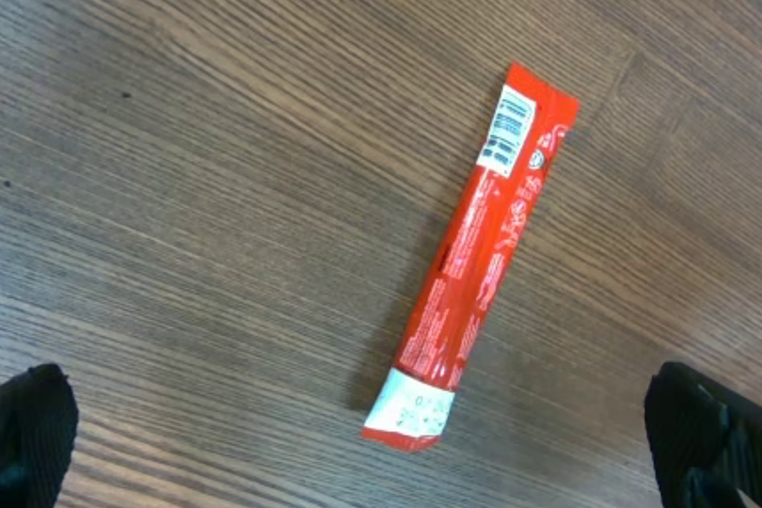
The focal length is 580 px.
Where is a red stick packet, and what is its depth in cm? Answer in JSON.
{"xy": [533, 116], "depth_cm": 22.8}
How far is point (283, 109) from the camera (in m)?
0.202
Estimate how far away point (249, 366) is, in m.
0.213
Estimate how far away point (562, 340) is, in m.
0.251
